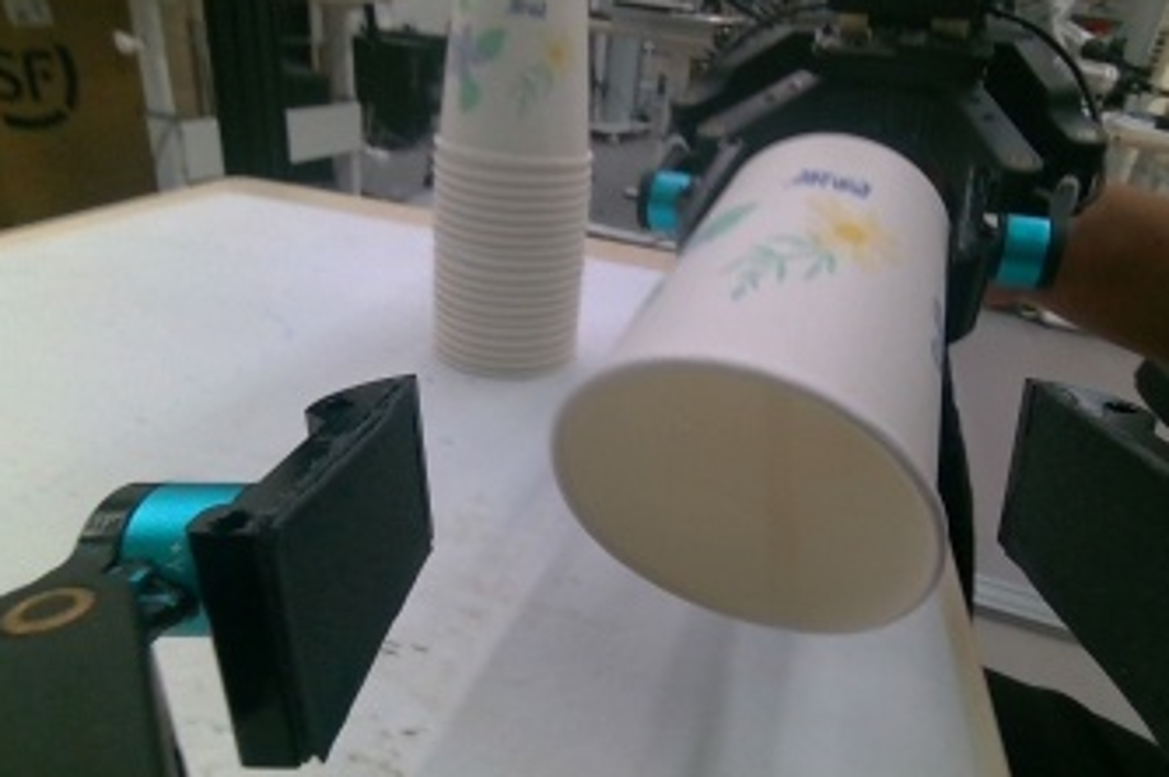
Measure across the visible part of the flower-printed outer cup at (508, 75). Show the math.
Real span ≈ 5.8 cm
Edges: (446, 75), (586, 75)
Span in pixels = 586 - 446 = 140 px
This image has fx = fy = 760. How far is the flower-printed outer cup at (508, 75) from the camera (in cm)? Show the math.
Distance = focal length * real span / span in pixels = 760 * 5.8 / 140 = 31.5 cm
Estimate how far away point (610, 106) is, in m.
4.107
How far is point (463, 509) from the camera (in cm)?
27.0
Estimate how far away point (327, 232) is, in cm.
52.6
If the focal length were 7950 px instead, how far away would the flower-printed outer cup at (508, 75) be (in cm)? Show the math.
Distance = focal length * real span / span in pixels = 7950 * 5.8 / 140 = 329.4 cm
